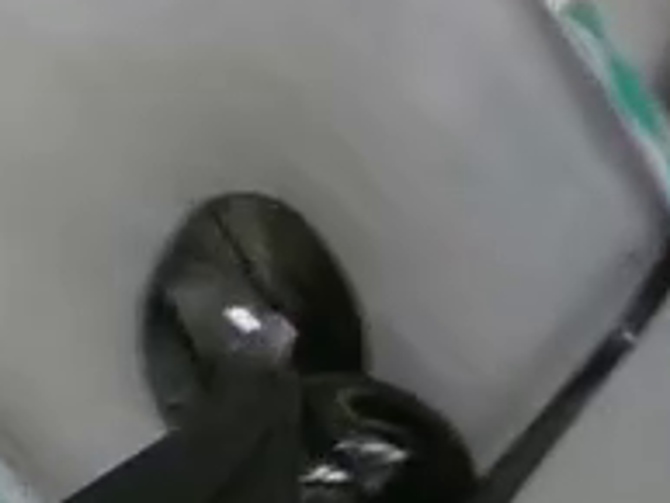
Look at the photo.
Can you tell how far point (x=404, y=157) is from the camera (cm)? 19.7 cm.
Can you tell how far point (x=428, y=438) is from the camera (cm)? 19.6 cm.
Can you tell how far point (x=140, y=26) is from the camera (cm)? 19.0 cm.
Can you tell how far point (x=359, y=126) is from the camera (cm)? 19.5 cm.
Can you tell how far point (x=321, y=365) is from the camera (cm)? 19.0 cm.
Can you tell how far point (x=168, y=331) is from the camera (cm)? 18.8 cm.
